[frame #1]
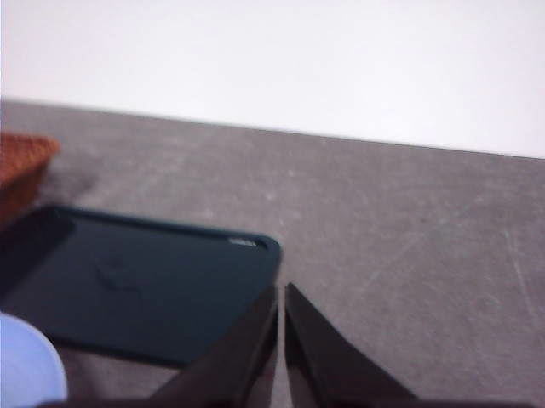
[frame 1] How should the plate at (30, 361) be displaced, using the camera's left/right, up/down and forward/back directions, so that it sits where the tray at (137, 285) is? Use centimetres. right: 3.8, up: 3.1, forward: 8.1
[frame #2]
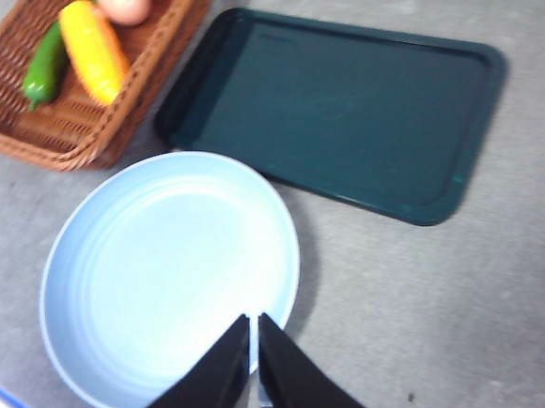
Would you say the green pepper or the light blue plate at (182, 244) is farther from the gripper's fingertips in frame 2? green pepper
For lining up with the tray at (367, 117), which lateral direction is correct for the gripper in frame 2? right
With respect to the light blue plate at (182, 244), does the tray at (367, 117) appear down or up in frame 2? up
